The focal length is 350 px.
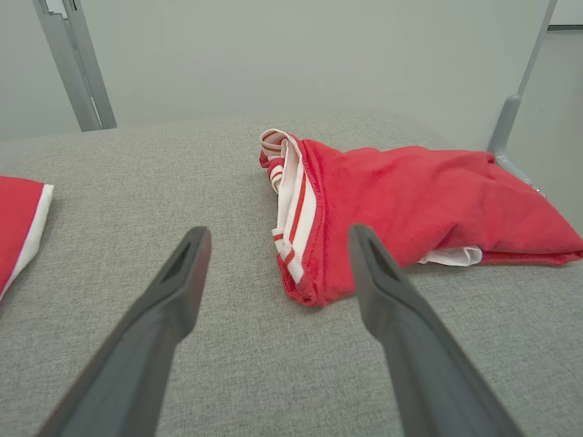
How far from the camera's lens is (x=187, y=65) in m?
0.674

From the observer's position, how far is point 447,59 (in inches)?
31.31

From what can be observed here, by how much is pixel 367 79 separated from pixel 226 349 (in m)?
0.736

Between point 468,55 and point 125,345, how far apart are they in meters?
0.941

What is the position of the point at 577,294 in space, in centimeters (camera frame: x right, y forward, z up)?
(18.5, 23.3, -5.0)

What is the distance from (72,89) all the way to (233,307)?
2.182 feet

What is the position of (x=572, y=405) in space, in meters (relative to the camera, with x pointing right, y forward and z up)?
(0.140, 0.178, -0.093)

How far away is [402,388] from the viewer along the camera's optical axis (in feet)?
0.231

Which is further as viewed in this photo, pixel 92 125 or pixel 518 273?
pixel 92 125

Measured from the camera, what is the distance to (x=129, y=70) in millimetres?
653

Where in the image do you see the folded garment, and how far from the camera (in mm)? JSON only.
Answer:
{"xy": [414, 196], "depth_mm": 239}

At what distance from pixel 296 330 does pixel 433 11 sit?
30.75 inches

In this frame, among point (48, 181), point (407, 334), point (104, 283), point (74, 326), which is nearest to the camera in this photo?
point (407, 334)

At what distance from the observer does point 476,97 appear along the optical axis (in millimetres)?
869

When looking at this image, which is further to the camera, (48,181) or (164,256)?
(48,181)

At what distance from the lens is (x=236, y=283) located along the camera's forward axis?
0.714 feet

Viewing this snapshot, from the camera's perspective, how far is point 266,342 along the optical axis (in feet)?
0.622

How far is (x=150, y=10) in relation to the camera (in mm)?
600
